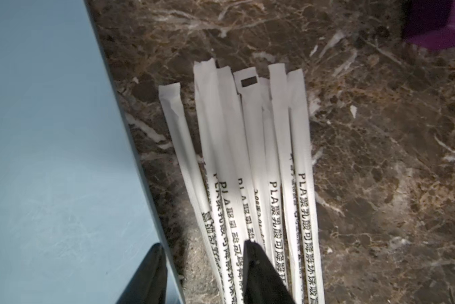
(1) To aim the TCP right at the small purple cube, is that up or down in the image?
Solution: up
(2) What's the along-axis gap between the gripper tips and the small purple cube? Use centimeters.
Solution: 8.6
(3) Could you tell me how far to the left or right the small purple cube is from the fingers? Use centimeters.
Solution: 14.7 right
